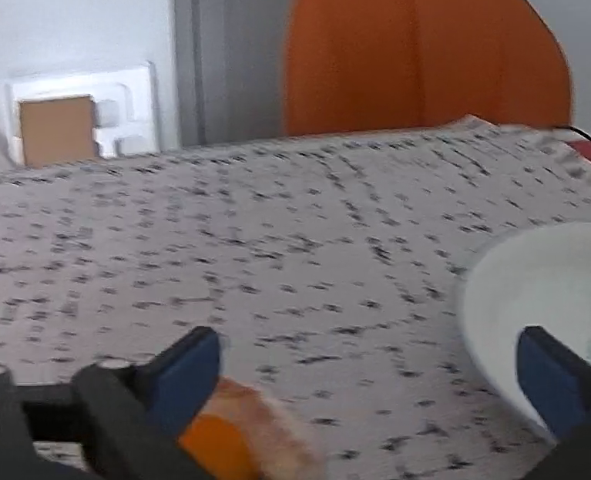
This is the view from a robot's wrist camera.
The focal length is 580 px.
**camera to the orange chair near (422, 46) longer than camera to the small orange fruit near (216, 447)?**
Yes

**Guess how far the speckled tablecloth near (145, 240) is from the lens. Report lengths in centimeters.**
39.4 cm

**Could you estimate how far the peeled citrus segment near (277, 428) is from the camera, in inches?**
9.5 in

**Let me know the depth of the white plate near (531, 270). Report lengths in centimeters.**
31.6 cm

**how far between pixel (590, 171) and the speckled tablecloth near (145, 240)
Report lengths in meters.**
0.384 m

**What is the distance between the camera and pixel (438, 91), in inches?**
32.7 in

